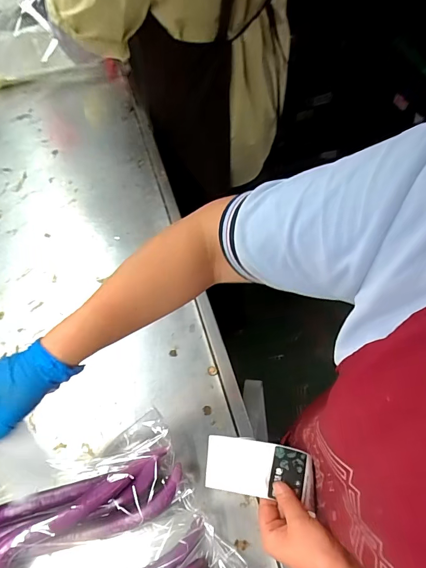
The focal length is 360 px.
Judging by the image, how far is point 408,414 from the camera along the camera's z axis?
22.2cm

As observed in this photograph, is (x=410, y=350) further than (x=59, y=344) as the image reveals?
No

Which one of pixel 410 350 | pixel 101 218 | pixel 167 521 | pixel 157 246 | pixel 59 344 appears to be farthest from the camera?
pixel 101 218

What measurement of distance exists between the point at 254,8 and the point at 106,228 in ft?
1.417

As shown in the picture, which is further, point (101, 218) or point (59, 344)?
point (101, 218)

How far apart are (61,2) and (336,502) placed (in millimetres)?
791

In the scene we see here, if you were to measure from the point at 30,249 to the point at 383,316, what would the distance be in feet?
2.224

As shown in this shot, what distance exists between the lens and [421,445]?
208mm

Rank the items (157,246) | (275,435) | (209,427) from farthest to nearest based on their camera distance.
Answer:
1. (275,435)
2. (209,427)
3. (157,246)

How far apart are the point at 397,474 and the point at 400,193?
0.579 feet

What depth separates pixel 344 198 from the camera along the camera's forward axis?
0.279 metres

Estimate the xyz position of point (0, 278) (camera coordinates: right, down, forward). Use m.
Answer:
(-0.407, 0.005, 0.701)

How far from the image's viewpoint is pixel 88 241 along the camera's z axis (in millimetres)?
736

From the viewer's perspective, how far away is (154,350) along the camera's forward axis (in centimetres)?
59.2

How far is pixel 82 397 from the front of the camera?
53.7cm

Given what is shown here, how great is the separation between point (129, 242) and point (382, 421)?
0.610m

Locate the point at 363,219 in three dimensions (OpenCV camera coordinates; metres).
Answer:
(0.101, -0.035, 0.265)

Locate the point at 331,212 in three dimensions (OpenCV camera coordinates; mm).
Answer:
(85, -42, 284)

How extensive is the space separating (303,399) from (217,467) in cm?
107.6

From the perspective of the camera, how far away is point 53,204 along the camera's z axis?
81.0 centimetres

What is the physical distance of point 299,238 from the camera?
30.4 centimetres

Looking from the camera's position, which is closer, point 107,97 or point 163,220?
point 163,220

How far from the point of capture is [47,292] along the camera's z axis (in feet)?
2.217
